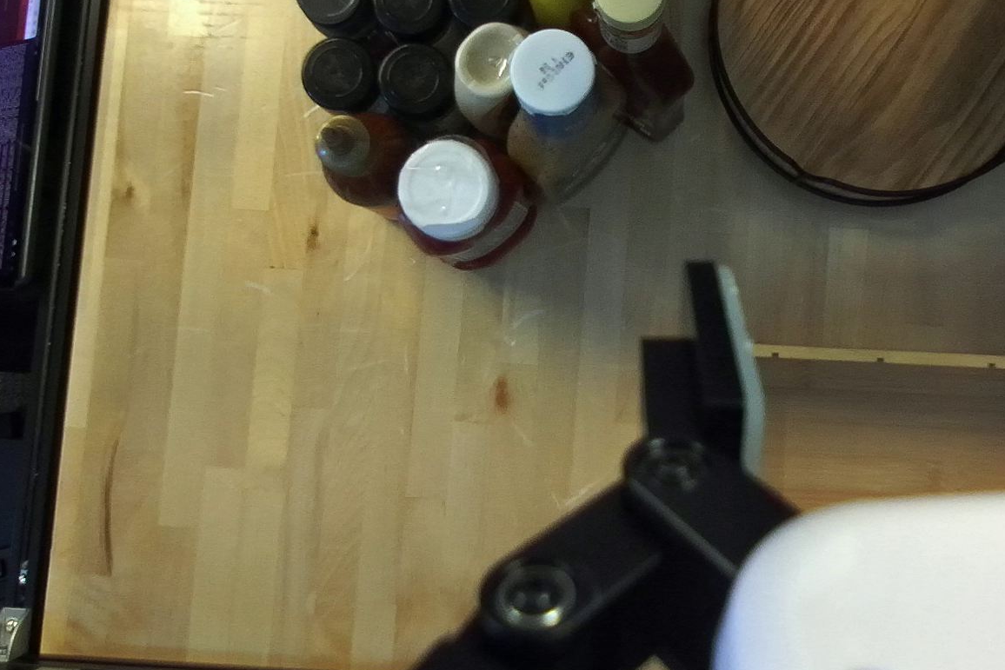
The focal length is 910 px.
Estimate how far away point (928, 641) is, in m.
0.08
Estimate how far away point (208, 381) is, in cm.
63.9
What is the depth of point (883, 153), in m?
0.62
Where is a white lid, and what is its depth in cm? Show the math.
Location: (446, 181)
Edges: (412, 154), (484, 226)
Size in pixels = √((484 - 412)² + (226 - 154)²) = 102 px
Real size ≈ 5.5 cm
Distance from the camera = focal length · real size / size in pixels = 910 · 5.5 / 102 = 49.1 cm
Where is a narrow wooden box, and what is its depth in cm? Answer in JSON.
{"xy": [892, 422], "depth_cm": 62.7}
